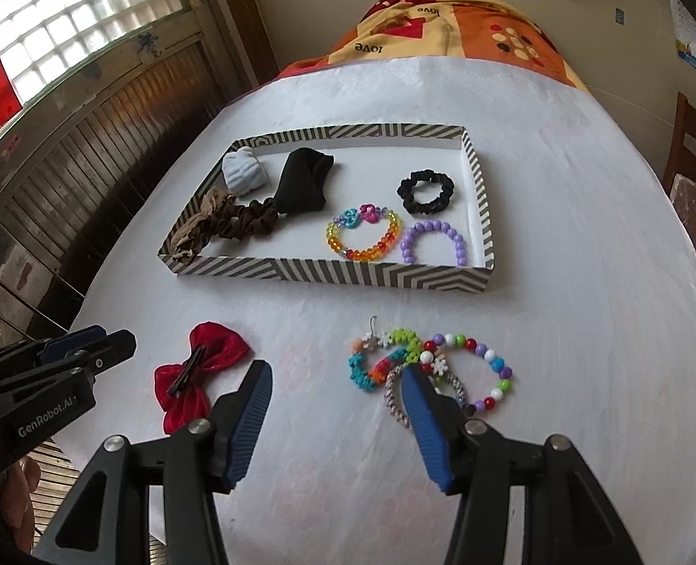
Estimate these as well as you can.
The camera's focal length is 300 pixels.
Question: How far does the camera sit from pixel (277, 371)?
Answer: Estimated at 23.1 centimetres.

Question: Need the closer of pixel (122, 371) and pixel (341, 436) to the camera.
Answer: Pixel (341, 436) is nearer the lens.

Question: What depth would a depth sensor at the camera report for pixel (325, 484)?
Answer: It's about 17.6 centimetres away.

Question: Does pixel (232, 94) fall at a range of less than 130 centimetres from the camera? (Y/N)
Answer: Y

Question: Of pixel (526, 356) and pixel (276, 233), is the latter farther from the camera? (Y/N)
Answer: Y

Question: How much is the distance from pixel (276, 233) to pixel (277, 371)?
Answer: About 15.0 centimetres.

